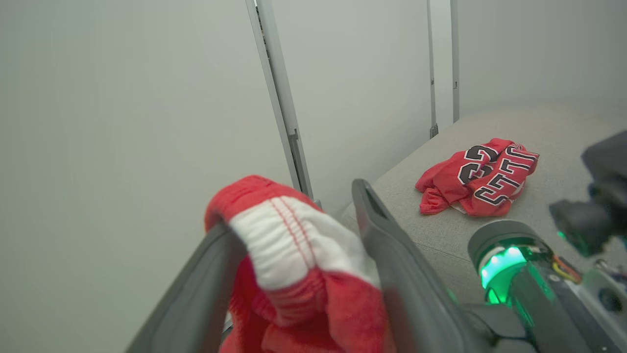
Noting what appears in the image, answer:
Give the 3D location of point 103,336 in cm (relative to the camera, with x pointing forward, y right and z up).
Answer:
(45.6, -42.8, -34.1)

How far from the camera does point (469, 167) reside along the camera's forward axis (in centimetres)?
41.1

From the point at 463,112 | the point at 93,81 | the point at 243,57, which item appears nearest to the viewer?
the point at 93,81

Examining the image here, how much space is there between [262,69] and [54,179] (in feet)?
1.610

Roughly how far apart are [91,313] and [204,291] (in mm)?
609

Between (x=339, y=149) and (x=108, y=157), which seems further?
(x=339, y=149)

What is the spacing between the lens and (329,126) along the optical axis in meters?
0.852

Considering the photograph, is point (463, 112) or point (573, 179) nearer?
point (573, 179)

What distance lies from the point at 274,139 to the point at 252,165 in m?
0.102

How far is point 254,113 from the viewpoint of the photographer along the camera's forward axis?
644 mm

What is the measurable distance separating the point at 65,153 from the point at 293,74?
54.8 centimetres

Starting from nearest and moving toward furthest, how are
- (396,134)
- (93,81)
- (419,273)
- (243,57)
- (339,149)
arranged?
(419,273), (93,81), (243,57), (339,149), (396,134)

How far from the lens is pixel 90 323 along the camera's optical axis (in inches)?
17.31

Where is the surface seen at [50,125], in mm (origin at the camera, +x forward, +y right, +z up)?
(374, -439, 72)

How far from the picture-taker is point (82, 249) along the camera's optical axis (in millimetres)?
422

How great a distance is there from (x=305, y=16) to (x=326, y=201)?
611 millimetres

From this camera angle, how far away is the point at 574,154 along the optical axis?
0.503 metres

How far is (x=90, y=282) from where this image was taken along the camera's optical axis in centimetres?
43.6

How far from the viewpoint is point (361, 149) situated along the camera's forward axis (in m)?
1.004

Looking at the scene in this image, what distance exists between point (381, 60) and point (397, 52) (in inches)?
5.96

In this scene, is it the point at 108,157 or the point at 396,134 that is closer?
the point at 108,157

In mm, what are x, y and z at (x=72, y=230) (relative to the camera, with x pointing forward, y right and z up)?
(410, -436, -111)

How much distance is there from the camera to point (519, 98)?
1.108m
